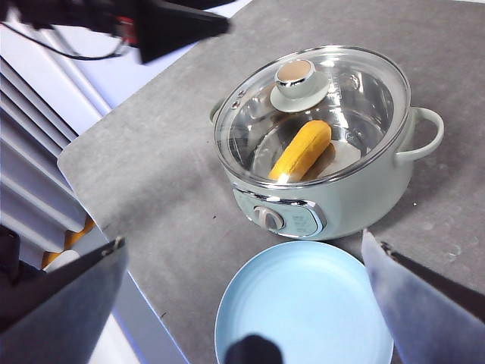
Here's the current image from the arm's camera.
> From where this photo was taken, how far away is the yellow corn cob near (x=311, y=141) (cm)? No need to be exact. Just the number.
46
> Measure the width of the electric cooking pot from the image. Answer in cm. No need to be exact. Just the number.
25
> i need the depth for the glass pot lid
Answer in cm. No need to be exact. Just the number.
52
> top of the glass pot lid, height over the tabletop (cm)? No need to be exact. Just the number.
19
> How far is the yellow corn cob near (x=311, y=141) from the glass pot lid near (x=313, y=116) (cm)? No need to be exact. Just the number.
8
